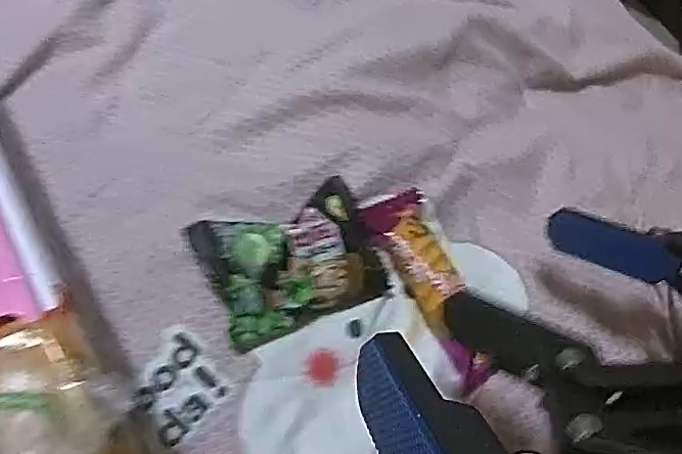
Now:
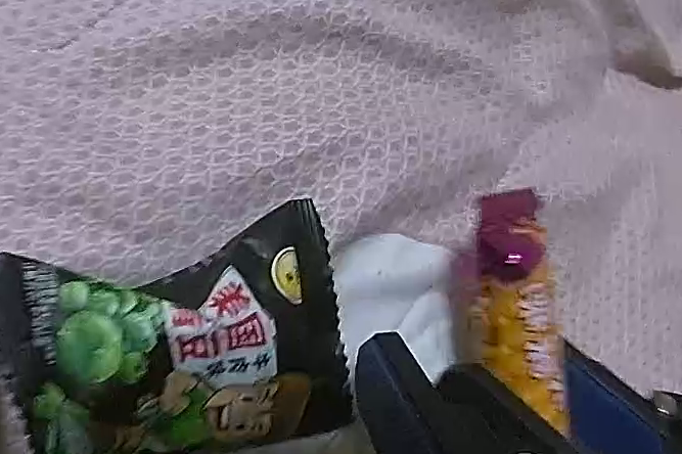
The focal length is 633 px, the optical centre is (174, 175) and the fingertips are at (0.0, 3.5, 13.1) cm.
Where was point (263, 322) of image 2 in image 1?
[330, 225]
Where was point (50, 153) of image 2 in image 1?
[205, 182]
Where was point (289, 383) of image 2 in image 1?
[352, 260]
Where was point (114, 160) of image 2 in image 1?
[239, 179]
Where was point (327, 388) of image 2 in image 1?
[371, 263]
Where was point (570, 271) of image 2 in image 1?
[509, 203]
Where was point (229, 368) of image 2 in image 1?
[319, 251]
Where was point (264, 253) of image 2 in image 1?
[323, 199]
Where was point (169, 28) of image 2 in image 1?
[249, 113]
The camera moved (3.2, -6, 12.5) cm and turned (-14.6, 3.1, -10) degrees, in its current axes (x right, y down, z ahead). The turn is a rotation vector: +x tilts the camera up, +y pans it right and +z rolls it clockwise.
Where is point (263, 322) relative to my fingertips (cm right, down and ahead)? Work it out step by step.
Match in image 1: (330, 225)
Lens distortion: small
With the camera's turn undone = (330, 225) rotated by (14.6, -3.1, 10) degrees = (298, 87)
Parallax in y = 87 - 322 = -235 px
Pixels from centre = 87 - 175 = -88 px
Depth = (focal length · move down - pixels from centre · move ahead) / parallax = (633 · (-6) - (-88) · 12.5) / (-235) = (-3798 - (-1100)) / (-235) = -2698 / (-235) = 11.5 cm
Right of the camera = (x - centre x) · depth / focal length = (263 - 174) · 11.5 / 633 = 1.6 cm
Down from the camera = (y - centre y) · depth / focal length = (322 - 175) · 11.5 / 633 = 2.7 cm
Offset = (right, down, depth) - fingertips = (1.6, 2.7, 11.5) - (0.0, 3.5, 13.1) = (1.6, -0.8, -1.6) cm
Between the fingers? maybe
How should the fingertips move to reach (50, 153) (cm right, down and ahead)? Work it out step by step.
Match in image 1: (205, 182)
Lens distortion: small
With the camera's turn undone = (205, 182) rotated by (14.6, -3.1, 10) degrees = (184, 21)
Parallax in x = 184 - 50 = 134 px
Pixels from centre = 184 - 174 = 10 px
Depth = (focal length · move right - pixels from centre · move ahead) / parallax = (633 · 3.2 - 10 · 12.5) / 134 = (2025.6 - 125) / 134 = 1900.6 / 134 = 14.2 cm
Right of the camera = (x - centre x) · depth / focal length = (50 - 174) · 14.2 / 633 = -2.8 cm
Down from the camera = (y - centre y) · depth / focal length = (153 - 175) · 14.2 / 633 = -0.5 cm
Offset = (right, down, depth) - fingertips = (-2.8, -0.5, 14.2) - (0.0, 3.5, 13.1) = (-2.8, -4.0, 1.1) cm
Between the fingers? no
